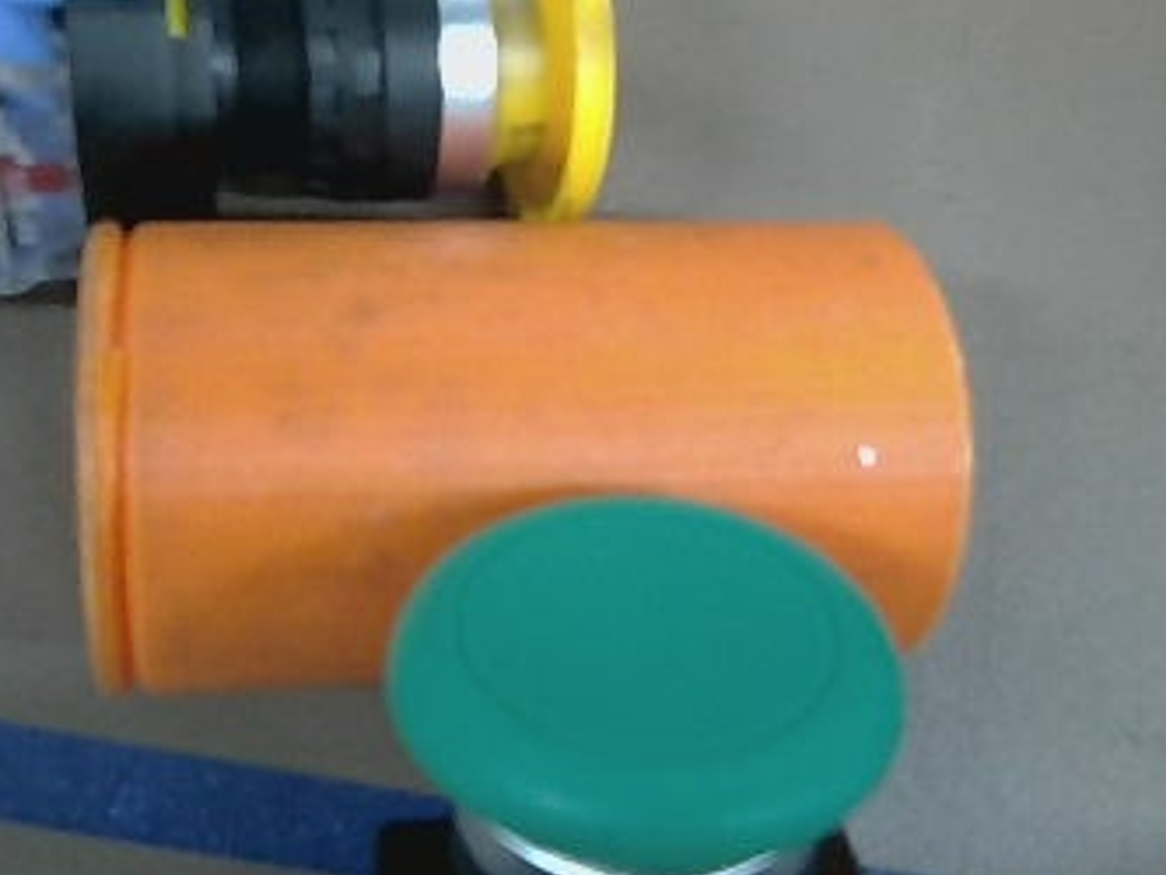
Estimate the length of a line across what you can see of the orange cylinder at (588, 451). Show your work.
Physical size: about 8.2 cm
Edge pixels: (78, 458), (967, 446)
Size in the image = sqrt((967 - 78)^2 + (458 - 446)^2) = 889 px
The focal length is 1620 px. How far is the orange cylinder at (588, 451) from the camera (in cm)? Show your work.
Distance from the camera = focal length * physical size / size in the image = 1620 * 8.2 / 889 = 14.9 cm
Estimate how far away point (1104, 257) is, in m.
0.205
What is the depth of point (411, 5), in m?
0.161
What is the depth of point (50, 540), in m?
0.179
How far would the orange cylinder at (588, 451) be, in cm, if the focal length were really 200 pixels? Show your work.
Distance from the camera = focal length * physical size / size in the image = 200 * 8.2 / 889 = 1.8 cm
